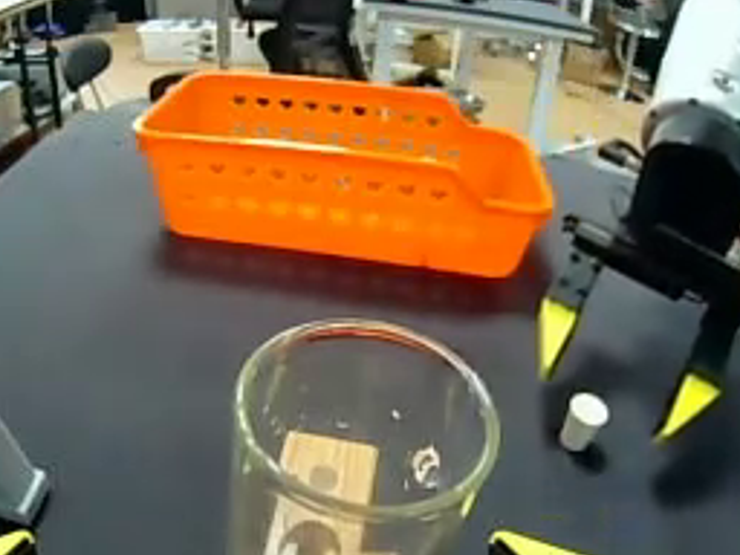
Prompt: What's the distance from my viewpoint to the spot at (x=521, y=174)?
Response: The range from the camera to the spot at (x=521, y=174) is 48.5 cm.

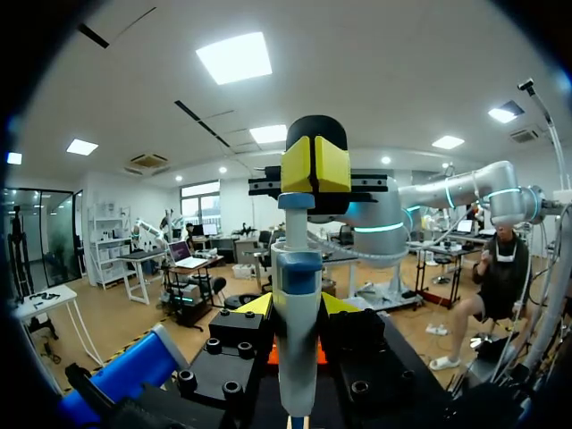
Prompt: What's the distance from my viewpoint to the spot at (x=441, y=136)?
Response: The range from the camera to the spot at (x=441, y=136) is 263.4 cm.

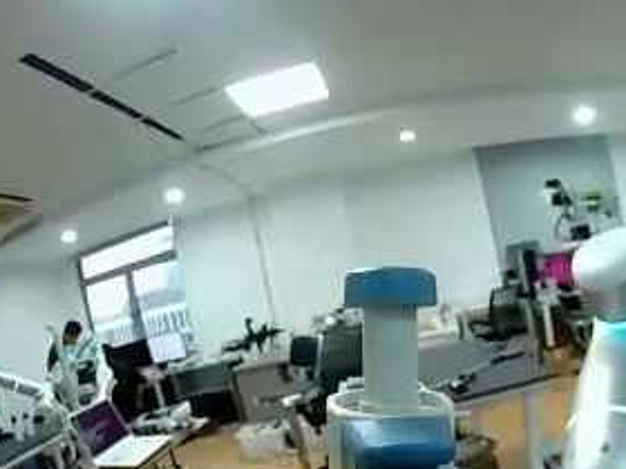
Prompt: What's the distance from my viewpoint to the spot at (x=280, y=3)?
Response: The range from the camera to the spot at (x=280, y=3) is 215.0 cm.

